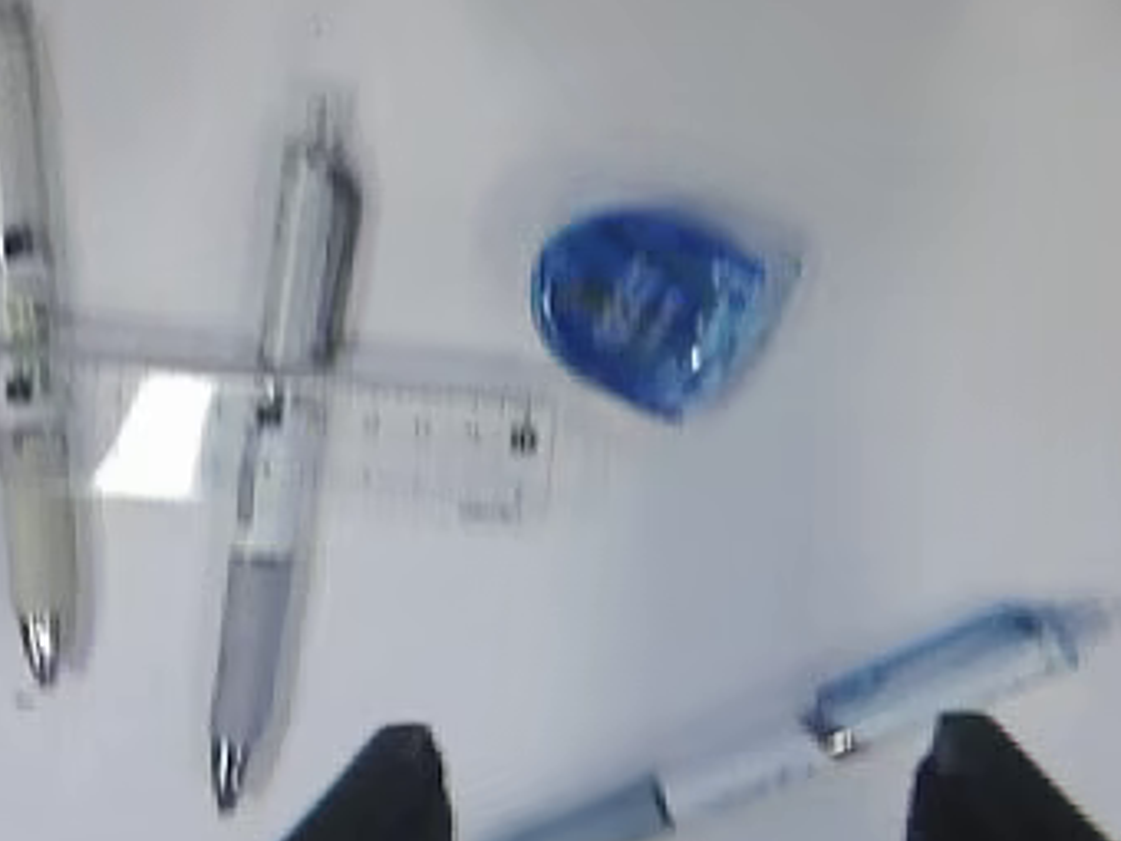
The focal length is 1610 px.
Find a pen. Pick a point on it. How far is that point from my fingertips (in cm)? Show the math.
Where the fingertips would meet: pixel (665, 765), depth ≈ 12.1 cm
Pen: pixel (321, 192), depth ≈ 31.1 cm
Ahead = object depth - fingertip depth = 31.1 - 12.1 = 19.0 cm
Right of the fingertips ≈ -6.8 cm
Down from the fingertips ≈ -7.0 cm
Total distance = √(ahead² + right² + down²) = √(19.0² + (-6.8)² + (-7.0)²) = 21.4 cm
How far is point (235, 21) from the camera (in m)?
0.32
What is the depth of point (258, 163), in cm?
32.0
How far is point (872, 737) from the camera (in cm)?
30.8
